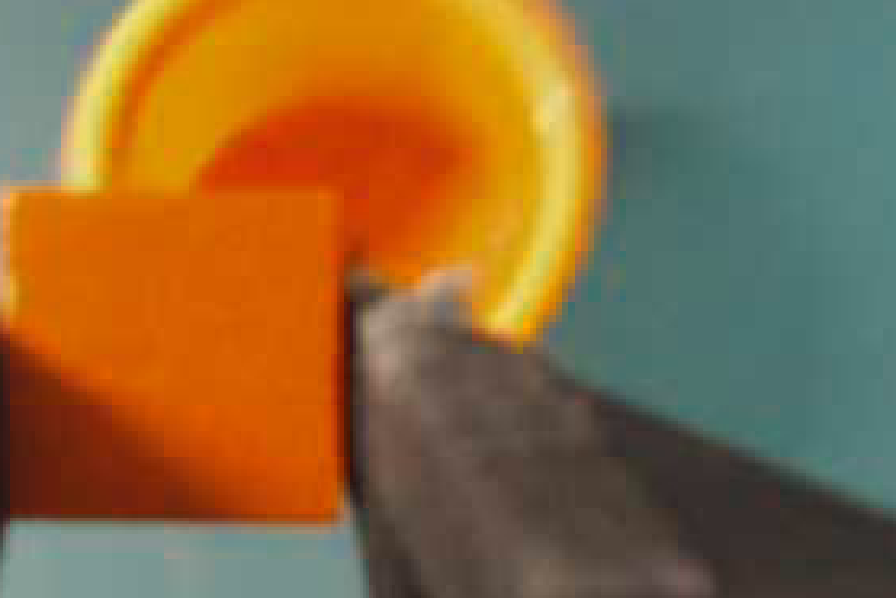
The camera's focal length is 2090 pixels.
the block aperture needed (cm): 2.3
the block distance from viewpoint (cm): 14.5
